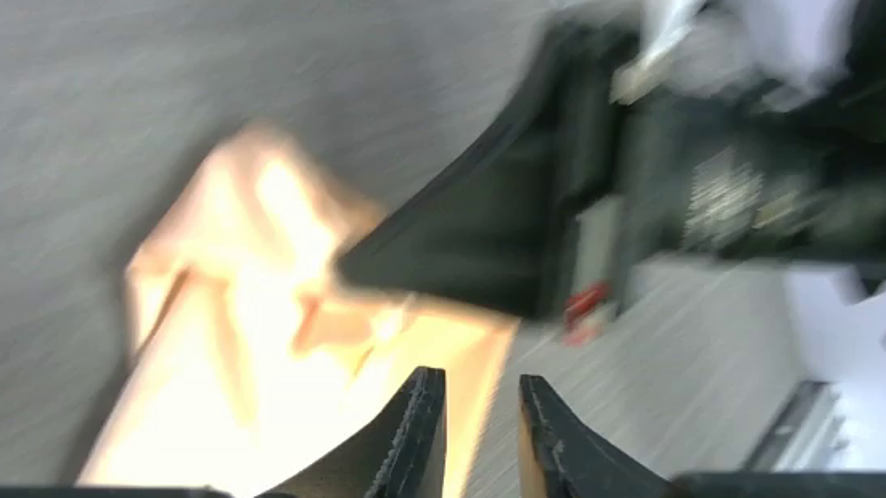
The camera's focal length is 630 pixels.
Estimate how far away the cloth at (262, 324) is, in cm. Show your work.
Physical size ≈ 16.3 cm
Endpoints: (128, 294), (498, 379)
Size in pixels = √((498 - 128)² + (379 - 294)²) = 380 px
Depth = focal length · physical size / size in pixels = 630 · 16.3 / 380 = 27.0 cm
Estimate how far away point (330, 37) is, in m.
0.270
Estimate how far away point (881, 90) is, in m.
0.172
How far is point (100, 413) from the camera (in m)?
0.209
